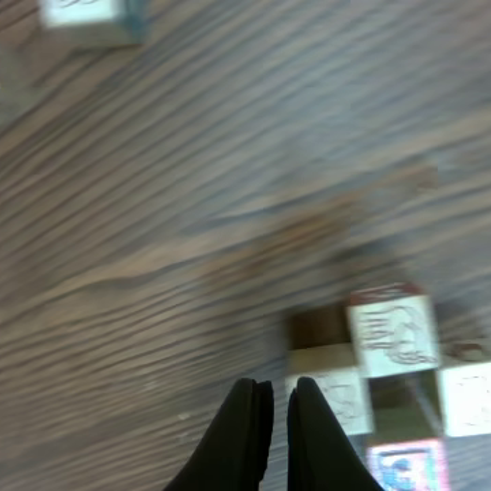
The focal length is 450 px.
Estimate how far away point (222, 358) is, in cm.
21.5
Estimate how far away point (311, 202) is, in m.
0.203
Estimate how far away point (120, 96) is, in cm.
20.7
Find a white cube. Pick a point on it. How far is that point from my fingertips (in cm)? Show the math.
Where the fingertips would meet: at (260, 403), depth ≈ 9.5 cm
White cube: at (392, 321), depth ≈ 17.5 cm
Ahead = object depth - fingertip depth = 17.5 - 9.5 = 8.0 cm
Right of the fingertips ≈ 5.1 cm
Down from the fingertips ≈ -0.4 cm
Total distance = √(ahead² + right² + down²) = √(8.0² + 5.1² + (-0.4)²) = 9.5 cm
